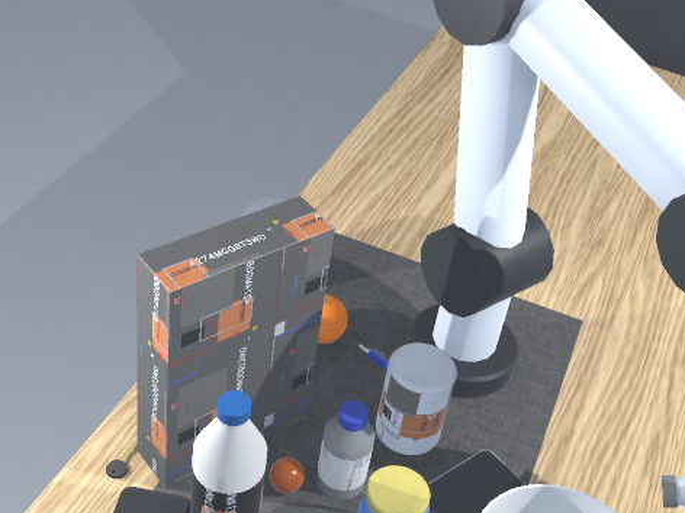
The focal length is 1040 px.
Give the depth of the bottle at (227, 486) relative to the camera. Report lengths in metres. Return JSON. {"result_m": 0.939}
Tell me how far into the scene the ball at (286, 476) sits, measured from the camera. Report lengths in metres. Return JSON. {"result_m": 1.083}
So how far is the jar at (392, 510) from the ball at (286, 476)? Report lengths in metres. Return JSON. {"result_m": 0.141}
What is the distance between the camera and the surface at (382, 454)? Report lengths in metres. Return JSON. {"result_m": 1.161}
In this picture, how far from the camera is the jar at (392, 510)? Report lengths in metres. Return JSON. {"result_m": 0.990}
